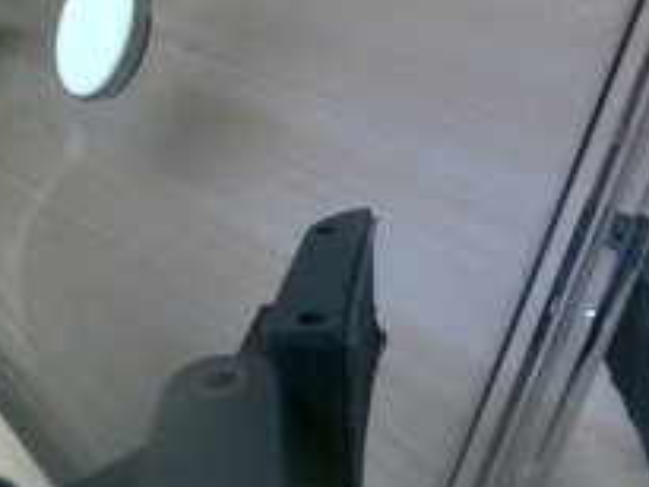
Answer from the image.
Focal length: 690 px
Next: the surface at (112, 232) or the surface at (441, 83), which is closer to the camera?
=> the surface at (441, 83)
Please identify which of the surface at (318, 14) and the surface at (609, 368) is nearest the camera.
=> the surface at (609, 368)
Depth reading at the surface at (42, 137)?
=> 10.1 inches
